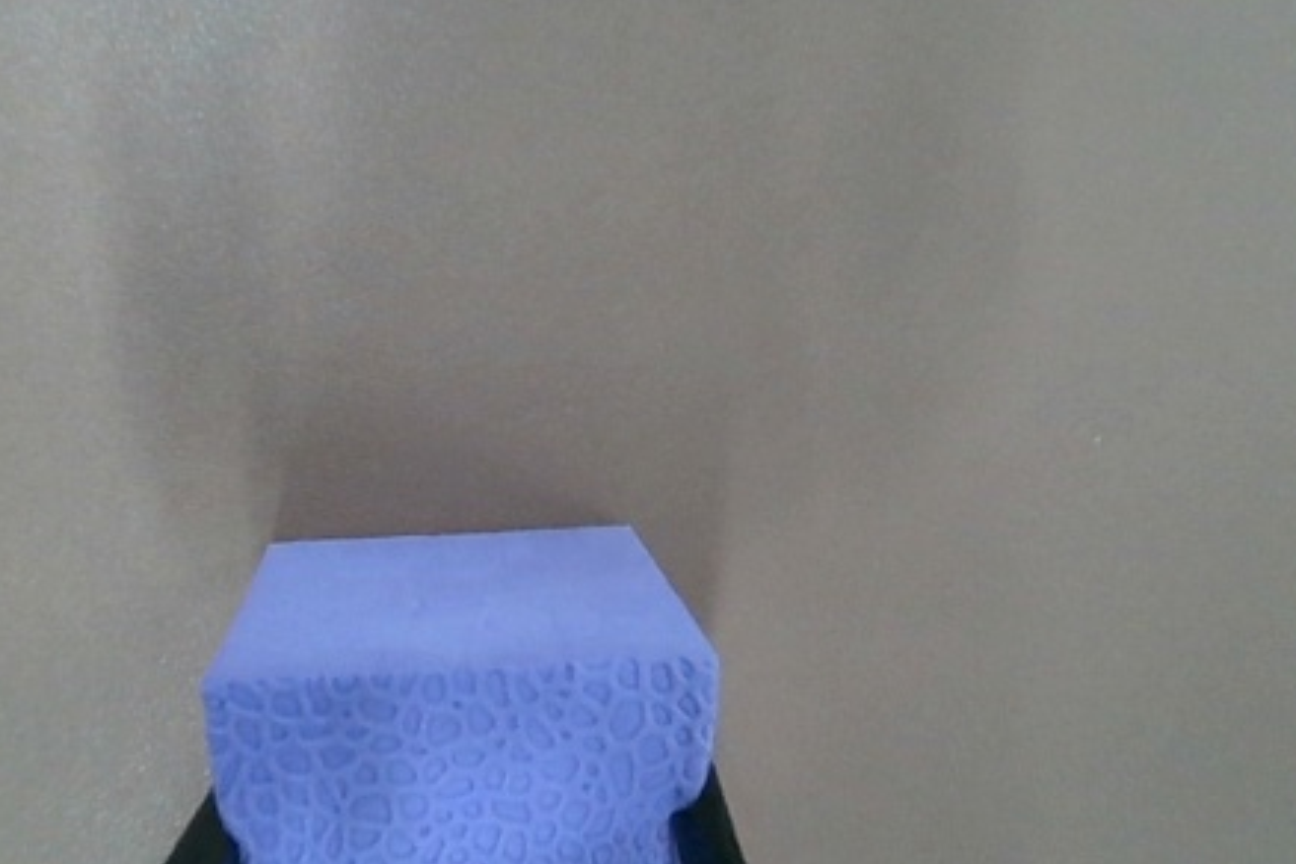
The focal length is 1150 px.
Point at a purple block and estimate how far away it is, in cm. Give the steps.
Pixel: (460, 726)
Edge pixels: (223, 815), (667, 815)
Apparent size = 667 - 223 = 444 px
Physical size ≈ 5.1 cm
Depth = focal length · physical size / apparent size = 1150 · 5.1 / 444 = 13.2 cm
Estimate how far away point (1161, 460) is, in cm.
20.2
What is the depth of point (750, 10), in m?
0.184
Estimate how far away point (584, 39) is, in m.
0.182
